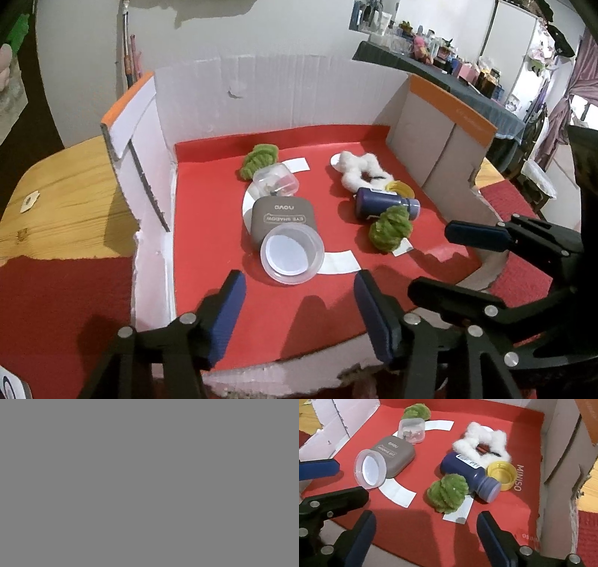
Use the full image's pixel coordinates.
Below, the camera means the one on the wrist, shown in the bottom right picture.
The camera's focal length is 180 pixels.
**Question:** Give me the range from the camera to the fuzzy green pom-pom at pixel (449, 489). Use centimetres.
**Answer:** Around 14.1 centimetres.

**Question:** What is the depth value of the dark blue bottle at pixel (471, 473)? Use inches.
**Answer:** Maybe 6.0 inches.

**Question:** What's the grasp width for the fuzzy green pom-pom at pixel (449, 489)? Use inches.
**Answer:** It measures about 1.4 inches.

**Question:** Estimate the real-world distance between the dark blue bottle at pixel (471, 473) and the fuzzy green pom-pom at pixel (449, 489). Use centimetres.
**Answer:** roughly 2.7 centimetres

